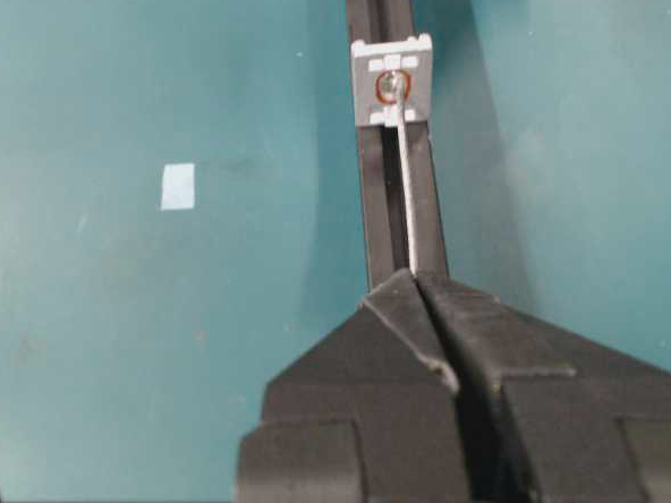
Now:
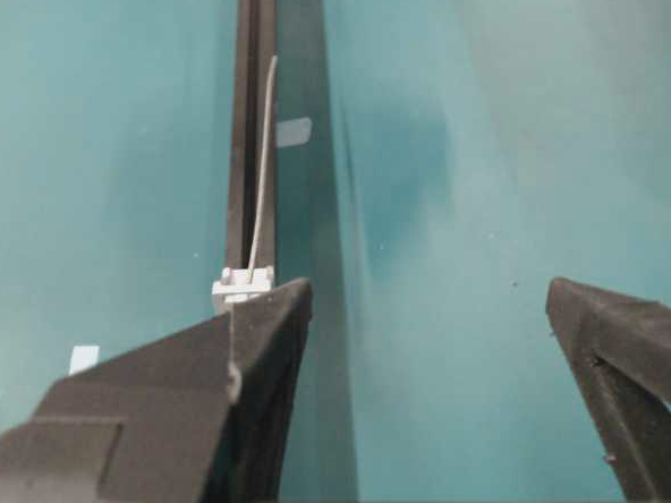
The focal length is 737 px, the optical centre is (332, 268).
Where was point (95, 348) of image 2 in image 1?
[190, 167]
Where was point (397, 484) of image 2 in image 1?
[582, 310]
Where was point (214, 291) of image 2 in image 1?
[355, 54]
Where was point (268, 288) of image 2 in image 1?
[427, 47]
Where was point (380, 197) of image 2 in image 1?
out of view
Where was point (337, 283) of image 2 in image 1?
[478, 78]
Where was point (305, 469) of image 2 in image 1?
hidden
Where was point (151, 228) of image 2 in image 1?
[240, 26]
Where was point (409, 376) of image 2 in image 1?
[583, 183]
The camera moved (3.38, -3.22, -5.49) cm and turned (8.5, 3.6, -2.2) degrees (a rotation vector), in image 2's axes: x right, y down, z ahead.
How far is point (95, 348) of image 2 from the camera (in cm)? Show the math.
In image 1: (190, 167)
Lens distortion: small
Without the rotation = (190, 167) rotated by (-8.5, -3.6, 2.2) degrees = (145, 270)
Disparity in y = 270 − 348 = -78 px
Pixels from centre = 270 − 268 = 2 px
Depth = (focal length × move down − pixels from centre × move ahead) ÷ disparity = (737 × (-3.22) − 2 × (-5.49)) ÷ (-78) = (-2373.14 − (-10.98)) ÷ (-78) = -2362.16 ÷ (-78) = 30.3 cm
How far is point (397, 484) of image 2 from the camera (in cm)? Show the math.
In image 1: (582, 310)
Lens distortion: small
Without the rotation = (582, 310) rotated by (-8.5, -3.6, 2.2) degrees = (532, 428)
Disparity in x = 532 − 397 = 135 px
Pixels from centre = 532 − 332 = 200 px
Depth = (focal length × move right − pixels from centre × move ahead) ÷ disparity = (737 × 3.38 − 200 × (-5.49)) ÷ 135 = (2491.06 − (-1098)) ÷ 135 = 3589.06 ÷ 135 = 26.6 cm
